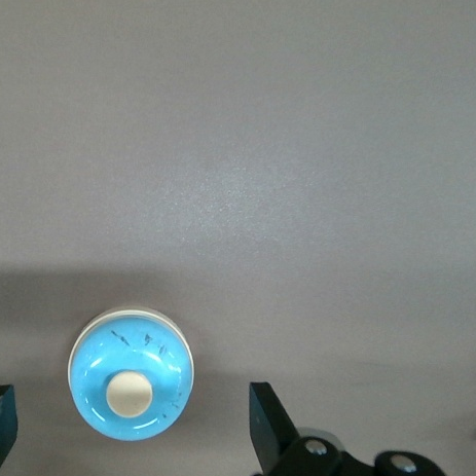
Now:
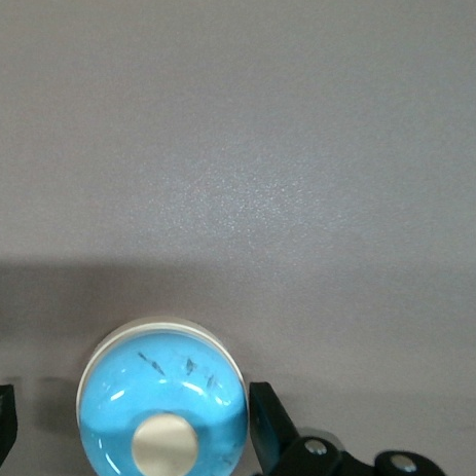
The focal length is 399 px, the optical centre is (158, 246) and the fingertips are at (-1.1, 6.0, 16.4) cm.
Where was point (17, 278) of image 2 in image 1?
[22, 279]
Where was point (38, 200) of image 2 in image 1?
[37, 220]
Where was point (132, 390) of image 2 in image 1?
[107, 357]
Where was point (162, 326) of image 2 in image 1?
[130, 312]
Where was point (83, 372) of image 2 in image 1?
[73, 347]
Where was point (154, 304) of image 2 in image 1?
[126, 297]
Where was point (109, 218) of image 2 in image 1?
[90, 233]
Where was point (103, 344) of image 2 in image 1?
[87, 327]
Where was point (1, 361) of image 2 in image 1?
[11, 341]
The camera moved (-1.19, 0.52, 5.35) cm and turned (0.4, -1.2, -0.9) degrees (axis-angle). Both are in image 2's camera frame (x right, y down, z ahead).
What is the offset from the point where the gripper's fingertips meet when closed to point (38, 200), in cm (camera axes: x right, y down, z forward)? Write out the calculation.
In image 1: (37, 220)
Lens distortion: small
Without the rotation = (37, 220) rotated by (-0.4, 1.2, 0.9) degrees = (47, 221)
Disparity in y = 221 - 200 = 21 px
Pixels from centre = 221 - 246 = -25 px
Depth = (focal length * move down - pixels from centre * move ahead) / disparity = (399 * 0.52 - (-25) * 5.35) / 21 = (207.48 - (-133.75)) / 21 = 341.23 / 21 = 16.2 cm
Right of the camera = (x - centre x) * depth / focal length = (38 - 158) * 16.2 / 399 = -4.9 cm
Down from the camera = (y - centre y) * depth / focal length = (200 - 246) * 16.2 / 399 = -1.9 cm
From the fingertips = (right, down, depth) - fingertips = (-4.9, -1.9, 16.2) - (-1.1, 6.0, 16.4) = (-3.8, -7.9, -0.2) cm
Would the fingertips close on that exact spot? no
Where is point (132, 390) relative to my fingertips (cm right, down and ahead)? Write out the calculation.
In image 1: (107, 357)
Lens distortion: small
Without the rotation = (107, 357) rotated by (-0.4, 1.2, 0.9) degrees = (114, 359)
Disparity in y = 359 - 390 = -31 px
Pixels from centre = 359 - 246 = 113 px
Depth = (focal length * move down - pixels from centre * move ahead) / disparity = (399 * 0.52 - 113 * 5.35) / (-31) = (207.48 - 604.55) / (-31) = -397.07 / (-31) = 12.8 cm
Right of the camera = (x - centre x) * depth / focal length = (132 - 158) * 12.8 / 399 = -0.8 cm
Down from the camera = (y - centre y) * depth / focal length = (390 - 246) * 12.8 / 399 = 4.6 cm
From the fingertips = (right, down, depth) - fingertips = (-0.8, 4.6, 12.8) - (-1.1, 6.0, 16.4) = (0.3, -1.4, -3.6) cm
Would the fingertips close on that exact spot? maybe
